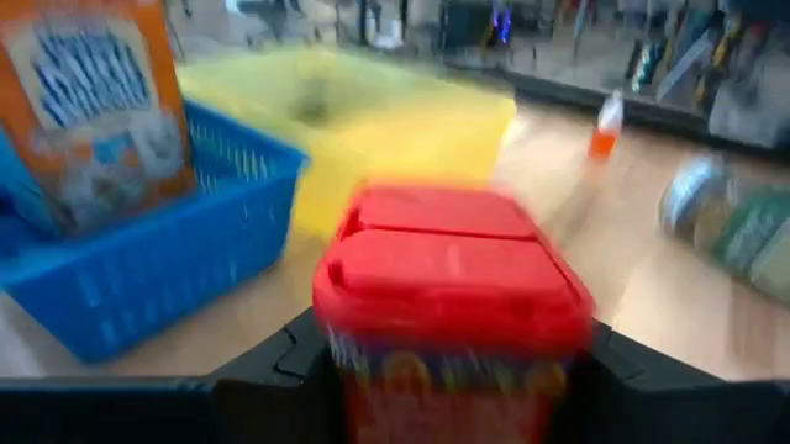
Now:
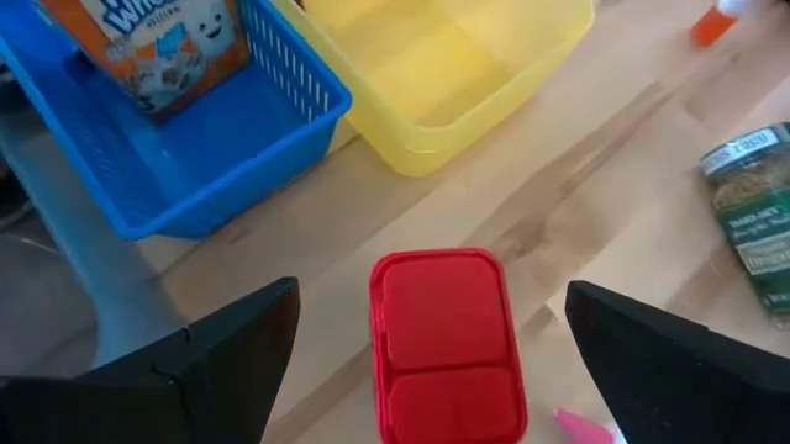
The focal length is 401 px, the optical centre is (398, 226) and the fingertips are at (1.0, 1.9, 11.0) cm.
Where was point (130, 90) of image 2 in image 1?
[51, 195]
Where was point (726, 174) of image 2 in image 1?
[691, 212]
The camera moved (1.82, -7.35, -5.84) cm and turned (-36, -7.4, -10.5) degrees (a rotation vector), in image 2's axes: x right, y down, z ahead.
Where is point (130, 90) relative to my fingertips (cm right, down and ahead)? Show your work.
Same point in image 1: (51, 195)
Lens distortion: small
Without the rotation = (51, 195) rotated by (36, 7.4, 10.5) degrees = (72, -176)
Disparity in y = -176 - 90 = -266 px
Pixels from centre = -176 - 226 = -402 px
Depth = (focal length × move down - pixels from centre × move ahead) / disparity = (401 × (-7.35) - (-402) × (-5.84)) / (-266) = (-2947.35 - 2347.68) / (-266) = -5295.03 / (-266) = 19.9 cm
Right of the camera ≈ -13.5 cm
Down from the camera ≈ -6.8 cm
Offset = (right, down, depth) - fingertips = (-13.5, -6.8, 19.9) - (1.0, 1.9, 11.0) = (-14.5, -8.7, 8.9) cm
Between the fingers? no
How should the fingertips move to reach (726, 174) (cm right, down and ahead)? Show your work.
Same point in image 1: (691, 212)
Lens distortion: small
Without the rotation = (691, 212) rotated by (36, 7.4, 10.5) degrees = (886, -18)
Disparity in y = -18 - 174 = -192 px
Pixels from centre = -18 - 226 = -244 px
Depth = (focal length × move down - pixels from centre × move ahead) / disparity = (401 × (-7.35) - (-244) × (-5.84)) / (-192) = (-2947.35 - 1424.96) / (-192) = -4372.31 / (-192) = 22.8 cm
Right of the camera ≈ 18.9 cm
Down from the camera ≈ -3.0 cm
Offset = (right, down, depth) - fingertips = (18.9, -3.0, 22.8) - (1.0, 1.9, 11.0) = (17.9, -4.9, 11.8) cm
Between the fingers? no
